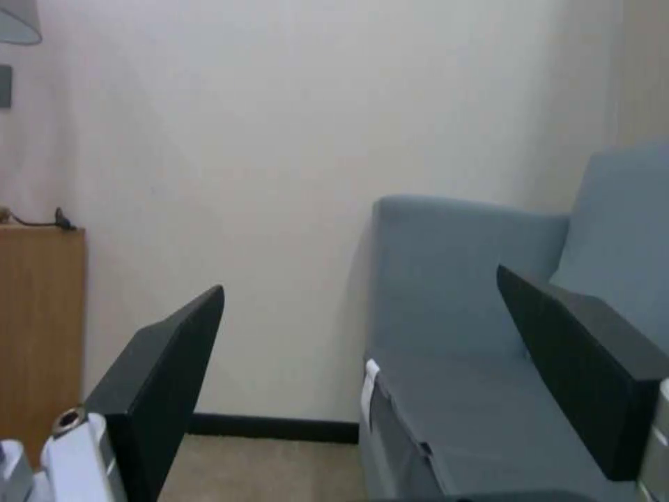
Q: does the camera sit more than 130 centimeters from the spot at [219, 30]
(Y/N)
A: N
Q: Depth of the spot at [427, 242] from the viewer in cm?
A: approximately 90.0 centimeters
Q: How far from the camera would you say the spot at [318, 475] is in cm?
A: approximately 91.4 centimeters
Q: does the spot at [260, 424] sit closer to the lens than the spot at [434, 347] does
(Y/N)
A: N
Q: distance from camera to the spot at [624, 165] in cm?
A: approximately 76.1 centimeters
